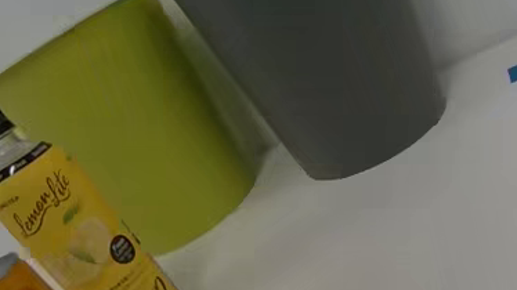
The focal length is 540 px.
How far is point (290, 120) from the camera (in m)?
0.478
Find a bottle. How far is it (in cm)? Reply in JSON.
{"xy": [51, 206], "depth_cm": 35.5}
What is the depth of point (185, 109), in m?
0.534
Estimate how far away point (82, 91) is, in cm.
48.1
